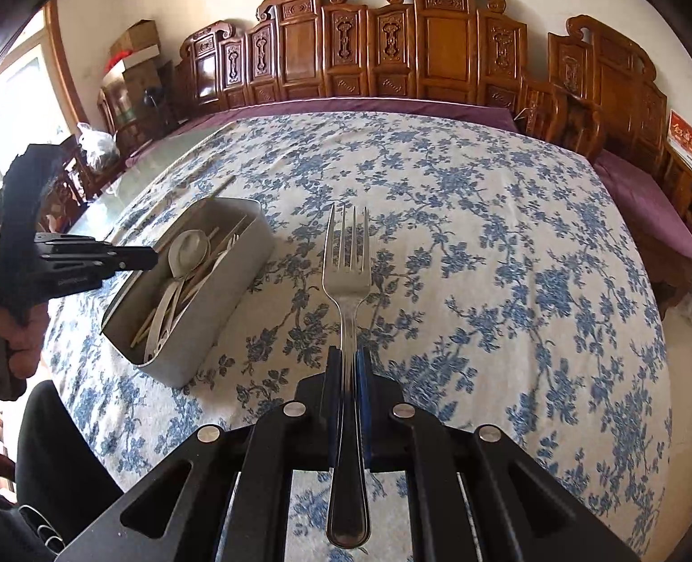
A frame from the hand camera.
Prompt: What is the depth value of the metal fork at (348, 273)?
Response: It's 155 mm away.

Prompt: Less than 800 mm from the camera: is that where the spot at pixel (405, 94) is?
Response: No

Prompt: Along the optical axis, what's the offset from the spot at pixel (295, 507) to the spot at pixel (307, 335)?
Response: Roughly 90 mm.

